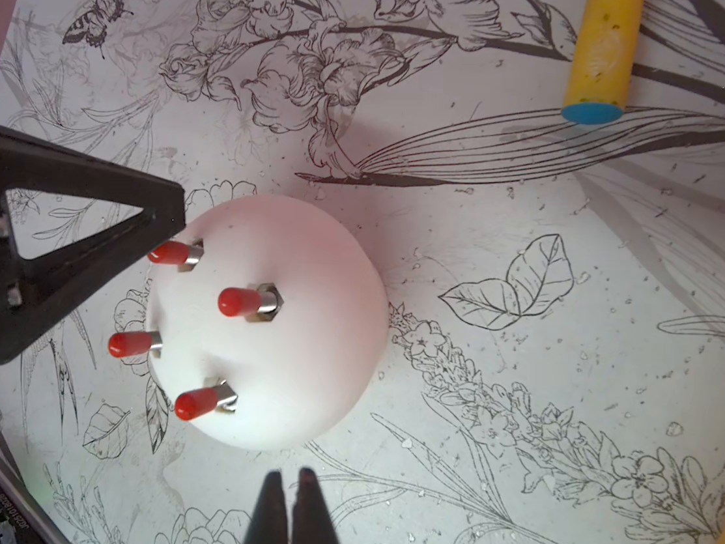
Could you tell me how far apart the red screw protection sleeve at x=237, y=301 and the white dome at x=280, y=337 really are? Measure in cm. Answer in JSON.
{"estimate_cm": 2.9}
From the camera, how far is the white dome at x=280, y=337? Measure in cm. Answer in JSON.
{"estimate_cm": 17.0}
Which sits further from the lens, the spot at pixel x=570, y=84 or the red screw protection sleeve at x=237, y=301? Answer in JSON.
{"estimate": "spot at pixel x=570, y=84"}
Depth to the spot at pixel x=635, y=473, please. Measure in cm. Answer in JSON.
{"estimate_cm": 23.4}
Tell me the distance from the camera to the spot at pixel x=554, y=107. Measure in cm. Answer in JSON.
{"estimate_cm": 24.8}
